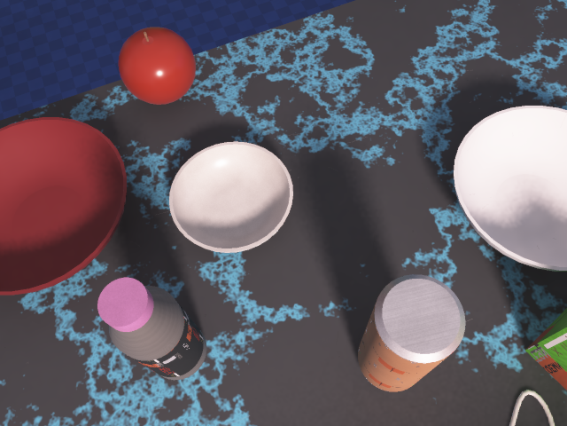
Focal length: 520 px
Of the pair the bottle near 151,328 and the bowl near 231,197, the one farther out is the bowl.
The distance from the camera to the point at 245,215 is 48.3cm.
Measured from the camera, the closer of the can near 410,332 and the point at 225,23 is the can near 410,332.
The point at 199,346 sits 40.7cm from the camera.
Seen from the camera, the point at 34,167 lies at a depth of 51.0cm.
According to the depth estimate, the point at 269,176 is 49.1cm from the camera.
